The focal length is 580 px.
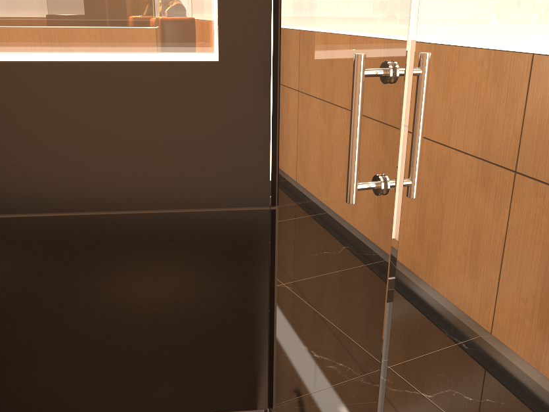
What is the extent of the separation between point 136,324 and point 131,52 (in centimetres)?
100

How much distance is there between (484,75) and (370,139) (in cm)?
172

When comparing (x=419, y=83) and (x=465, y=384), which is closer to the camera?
(x=419, y=83)

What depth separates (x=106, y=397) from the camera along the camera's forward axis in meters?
2.29

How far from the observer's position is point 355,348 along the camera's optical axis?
149 centimetres

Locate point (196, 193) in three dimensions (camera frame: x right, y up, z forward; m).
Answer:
(-0.28, 0.04, 2.06)

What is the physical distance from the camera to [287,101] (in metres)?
1.82

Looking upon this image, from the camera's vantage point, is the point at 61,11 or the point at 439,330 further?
the point at 439,330

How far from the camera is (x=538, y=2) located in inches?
95.2

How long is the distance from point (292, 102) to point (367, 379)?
837 millimetres

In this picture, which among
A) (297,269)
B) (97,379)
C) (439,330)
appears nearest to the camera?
(297,269)

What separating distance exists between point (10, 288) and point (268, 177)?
3.32 ft

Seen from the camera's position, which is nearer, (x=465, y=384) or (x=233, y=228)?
(x=233, y=228)

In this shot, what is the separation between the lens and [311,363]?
71.9 inches

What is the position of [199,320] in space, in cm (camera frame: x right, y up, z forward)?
(-29, -44, 223)

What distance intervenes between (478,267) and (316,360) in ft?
4.86

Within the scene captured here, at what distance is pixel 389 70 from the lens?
1193 mm

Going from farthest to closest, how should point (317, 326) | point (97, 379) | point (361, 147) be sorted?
point (97, 379) > point (317, 326) > point (361, 147)

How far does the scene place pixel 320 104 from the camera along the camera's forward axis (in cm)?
157

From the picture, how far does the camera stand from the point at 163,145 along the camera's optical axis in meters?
2.00

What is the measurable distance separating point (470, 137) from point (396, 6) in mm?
1904

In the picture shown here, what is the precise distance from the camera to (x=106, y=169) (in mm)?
1998

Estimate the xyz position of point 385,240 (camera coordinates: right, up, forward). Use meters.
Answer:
(0.25, -0.08, 1.29)
